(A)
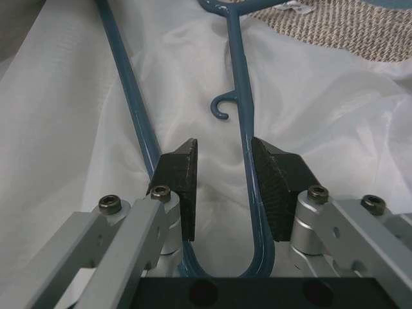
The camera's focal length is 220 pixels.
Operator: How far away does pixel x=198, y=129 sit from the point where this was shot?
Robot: Approximately 169 millimeters.
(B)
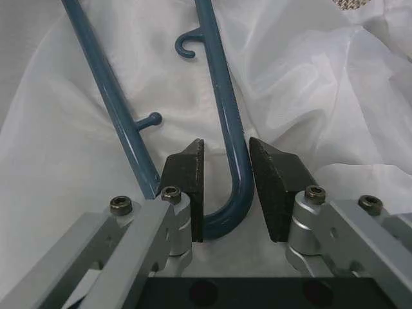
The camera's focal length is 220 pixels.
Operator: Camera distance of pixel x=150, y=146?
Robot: 162 millimeters from the camera.
